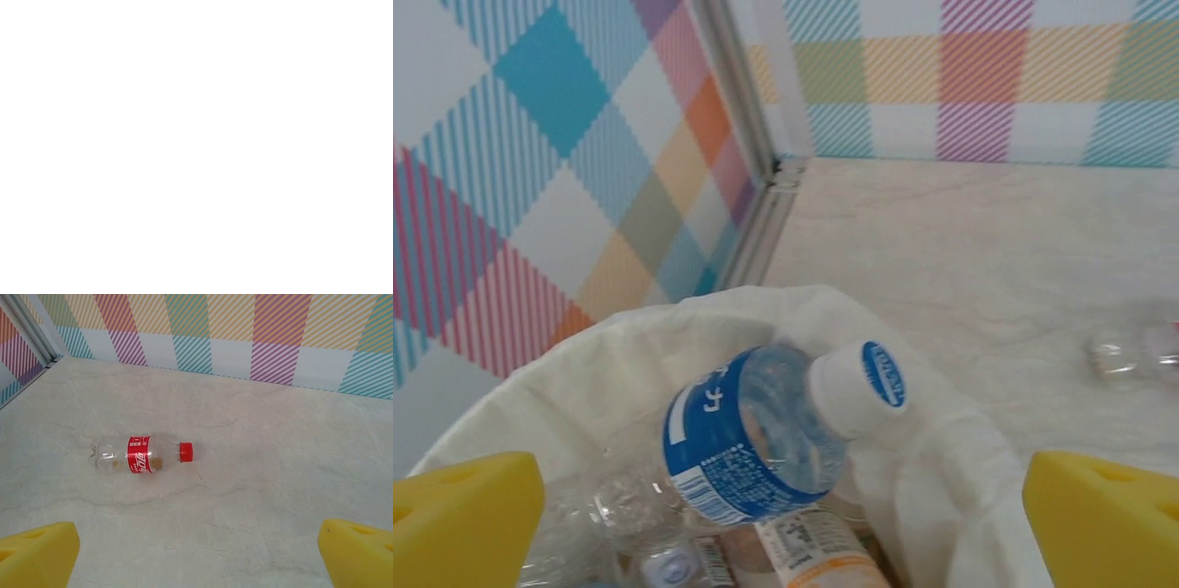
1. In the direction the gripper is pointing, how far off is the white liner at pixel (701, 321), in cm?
12.9 cm
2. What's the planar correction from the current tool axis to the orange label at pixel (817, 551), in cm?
1.6 cm right, 11.5 cm down
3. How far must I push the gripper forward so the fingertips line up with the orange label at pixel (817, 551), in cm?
6.7 cm
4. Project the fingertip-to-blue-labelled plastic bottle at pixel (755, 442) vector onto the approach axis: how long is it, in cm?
6.3 cm
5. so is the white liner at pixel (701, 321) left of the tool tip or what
yes
